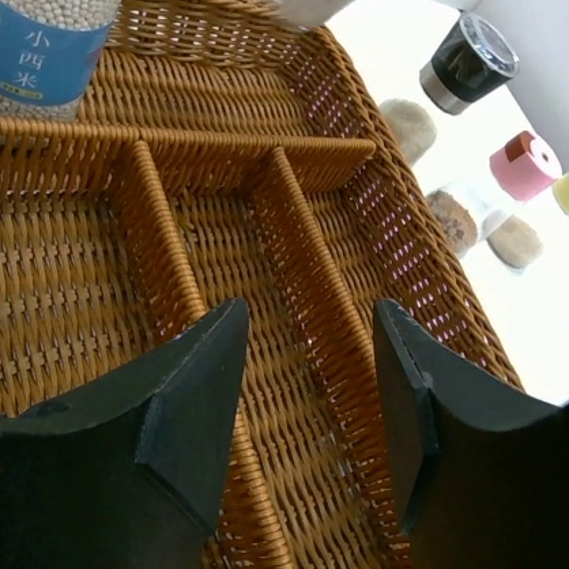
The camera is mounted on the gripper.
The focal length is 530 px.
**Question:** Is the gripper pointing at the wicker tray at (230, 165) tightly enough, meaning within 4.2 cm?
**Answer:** nope

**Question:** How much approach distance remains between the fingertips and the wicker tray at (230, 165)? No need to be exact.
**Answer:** ~15 cm

